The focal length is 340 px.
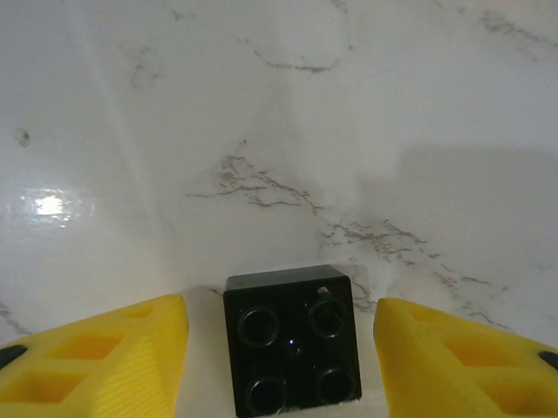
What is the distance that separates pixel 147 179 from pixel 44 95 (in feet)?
0.122

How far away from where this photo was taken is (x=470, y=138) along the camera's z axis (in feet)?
0.353

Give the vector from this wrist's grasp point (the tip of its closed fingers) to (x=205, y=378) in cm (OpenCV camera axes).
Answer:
(-2.2, 2.0, 0.4)

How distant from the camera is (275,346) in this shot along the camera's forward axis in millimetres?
80

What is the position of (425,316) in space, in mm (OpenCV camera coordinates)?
(34, 25, 79)

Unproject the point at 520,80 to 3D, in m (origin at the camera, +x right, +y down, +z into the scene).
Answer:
(0.079, -0.041, 0.110)

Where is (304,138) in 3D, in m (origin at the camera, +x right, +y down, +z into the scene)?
(0.008, -0.021, 0.103)

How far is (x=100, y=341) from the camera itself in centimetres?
7.2

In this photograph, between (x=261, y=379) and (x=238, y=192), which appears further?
(x=238, y=192)

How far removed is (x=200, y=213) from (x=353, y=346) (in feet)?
0.179

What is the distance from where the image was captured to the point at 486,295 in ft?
0.354

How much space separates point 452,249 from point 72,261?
0.113m

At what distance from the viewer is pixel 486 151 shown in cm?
10.8

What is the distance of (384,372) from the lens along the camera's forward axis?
88mm

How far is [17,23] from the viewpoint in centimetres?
9.5

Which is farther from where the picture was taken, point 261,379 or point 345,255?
point 345,255

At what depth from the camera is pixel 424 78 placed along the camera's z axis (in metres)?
0.106

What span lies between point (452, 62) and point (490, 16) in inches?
0.80

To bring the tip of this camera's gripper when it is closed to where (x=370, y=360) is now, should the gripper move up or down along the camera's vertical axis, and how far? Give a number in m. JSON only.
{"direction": "down", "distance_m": 0.017}

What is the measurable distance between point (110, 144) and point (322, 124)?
0.062 m

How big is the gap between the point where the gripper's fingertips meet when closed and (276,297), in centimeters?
1.7

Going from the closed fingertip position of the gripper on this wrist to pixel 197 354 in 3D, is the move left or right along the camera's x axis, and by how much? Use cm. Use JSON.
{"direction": "left", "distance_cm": 2.4}

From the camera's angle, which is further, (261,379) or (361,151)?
(361,151)

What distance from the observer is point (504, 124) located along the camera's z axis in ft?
0.357

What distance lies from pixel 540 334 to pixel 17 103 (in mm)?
174
